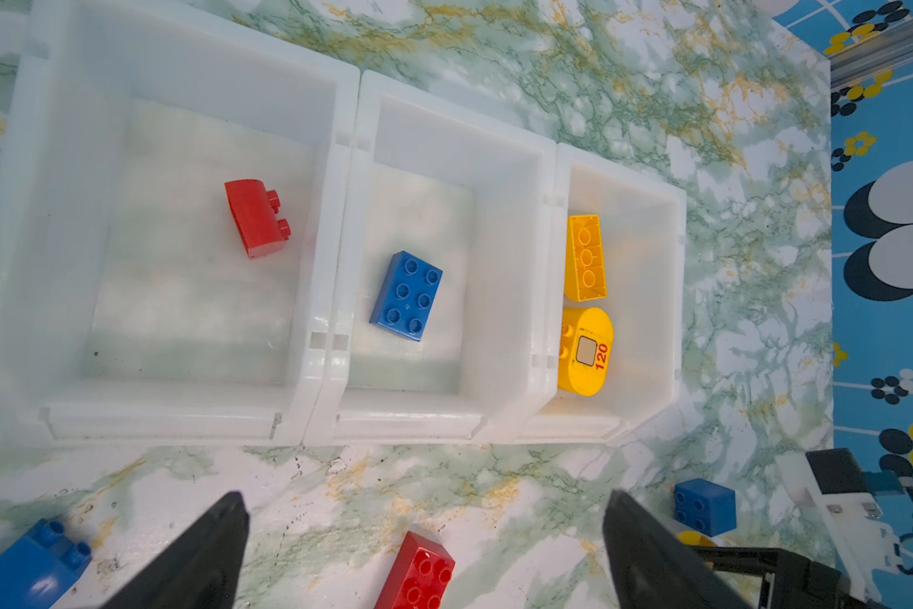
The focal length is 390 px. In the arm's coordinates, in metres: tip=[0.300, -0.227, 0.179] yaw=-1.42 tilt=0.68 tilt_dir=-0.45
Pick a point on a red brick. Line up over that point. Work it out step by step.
Red brick: pixel (255, 216)
Going straight down, the gripper lands at: (325, 416)
Offset right in the picture ≈ -0.034 m
Offset up in the picture ≈ 0.094 m
Picture right, in the arm's axes = (cos(yaw), sin(yaw)) = (cos(-1.42), sin(-1.42)) = (0.150, -0.989)
Picture up, in the arm's axes = (-sin(yaw), cos(yaw)) = (0.989, 0.150)
Move = offset right × picture right + offset up × picture up = -0.034 × (0.150, -0.989) + 0.094 × (0.989, 0.150) = (0.088, 0.048) m
Goal = tip + move = (0.300, -0.227) + (0.088, 0.048) = (0.388, -0.179) m
Length of the move = √(0.088² + 0.048²) = 0.100 m
Lined up before moving (within 0.02 m)? 0.100 ≥ 0.02, so no
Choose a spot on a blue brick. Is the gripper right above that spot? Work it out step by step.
Blue brick: pixel (405, 295)
Going straight down, the gripper lands at: (325, 416)
Offset right in the picture ≈ 0.056 m
Offset up in the picture ≈ 0.060 m
Picture right, in the arm's axes = (cos(yaw), sin(yaw)) = (cos(-1.42), sin(-1.42)) = (0.150, -0.989)
Picture up, in the arm's axes = (-sin(yaw), cos(yaw)) = (0.989, 0.150)
Move = offset right × picture right + offset up × picture up = 0.056 × (0.150, -0.989) + 0.060 × (0.989, 0.150) = (0.068, -0.046) m
Goal = tip + move = (0.300, -0.227) + (0.068, -0.046) = (0.368, -0.273) m
Length of the move = √(0.068² + (-0.046)²) = 0.082 m
Lined up (within 0.02 m)? 0.082 ≥ 0.02, so no
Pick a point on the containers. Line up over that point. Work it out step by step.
Containers: pixel (349, 146)
Going straight down, the gripper lands at: (325, 416)
Offset right in the picture ≈ 0.004 m
Offset up in the picture ≈ 0.121 m
Picture right, in the arm's axes = (cos(yaw), sin(yaw)) = (cos(-1.42), sin(-1.42)) = (0.150, -0.989)
Picture up, in the arm's axes = (-sin(yaw), cos(yaw)) = (0.989, 0.150)
Move = offset right × picture right + offset up × picture up = 0.004 × (0.150, -0.989) + 0.121 × (0.989, 0.150) = (0.120, 0.014) m
Goal = tip + move = (0.300, -0.227) + (0.120, 0.014) = (0.420, -0.213) m
Length of the move = √(0.120² + 0.014²) = 0.121 m
Lined up before moving (within 0.02 m)? 0.121 ≥ 0.02, so no
